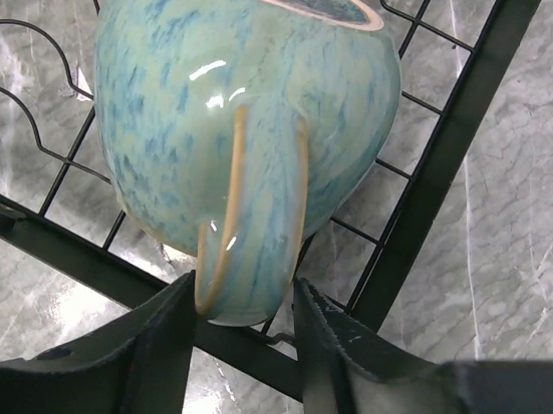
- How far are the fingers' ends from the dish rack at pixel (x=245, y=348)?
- Something like 3.0 centimeters.
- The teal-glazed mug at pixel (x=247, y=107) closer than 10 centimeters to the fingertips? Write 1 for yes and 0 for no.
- 1
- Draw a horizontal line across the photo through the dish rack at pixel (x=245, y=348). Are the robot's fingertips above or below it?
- The robot's fingertips appear above the dish rack at pixel (x=245, y=348) in the photo.
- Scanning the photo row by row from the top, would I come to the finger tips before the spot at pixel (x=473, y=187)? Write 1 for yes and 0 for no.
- 0.
